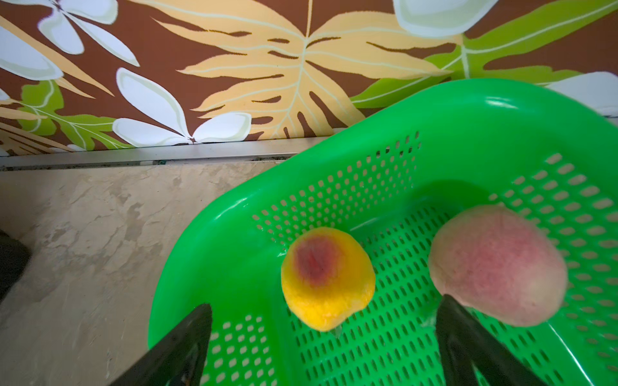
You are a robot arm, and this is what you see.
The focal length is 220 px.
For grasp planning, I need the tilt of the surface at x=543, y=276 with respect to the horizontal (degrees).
24 deg.
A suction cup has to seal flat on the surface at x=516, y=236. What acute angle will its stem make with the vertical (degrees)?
24 deg.
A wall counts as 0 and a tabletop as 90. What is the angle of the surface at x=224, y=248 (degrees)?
17 deg.
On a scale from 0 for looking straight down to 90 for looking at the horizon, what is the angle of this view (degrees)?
24 deg.
